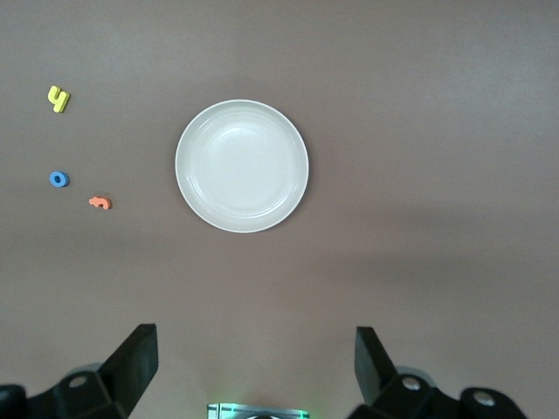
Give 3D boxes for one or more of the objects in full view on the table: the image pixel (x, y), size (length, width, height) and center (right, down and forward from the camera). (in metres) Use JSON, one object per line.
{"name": "white plate", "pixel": [242, 166], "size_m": [0.194, 0.193, 0.020], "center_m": [-0.056, -0.063, 0.517]}

